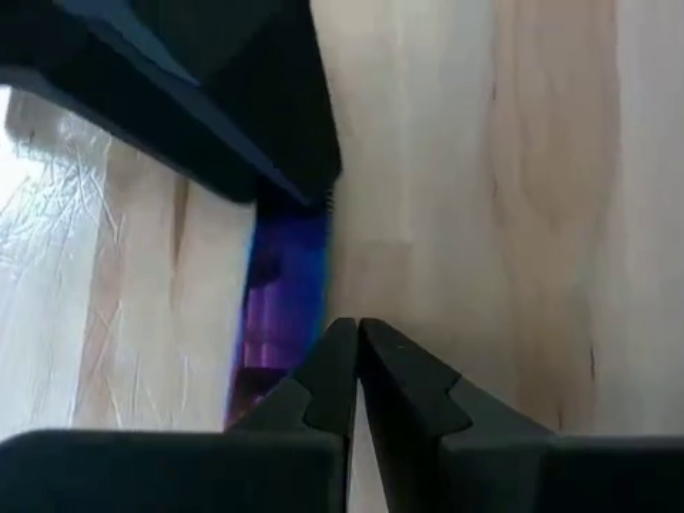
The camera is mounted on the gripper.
depth from camera for the surface at x=120, y=267
No need to be exact.
Answer:
12 centimetres
What's the 3D distance the surface at x=67, y=227 to the surface at x=372, y=23? No need to be exact.
Answer:
10 centimetres
Tell me the distance between the camera and the surface at x=76, y=247. No need to be exact.
Answer:
12 centimetres
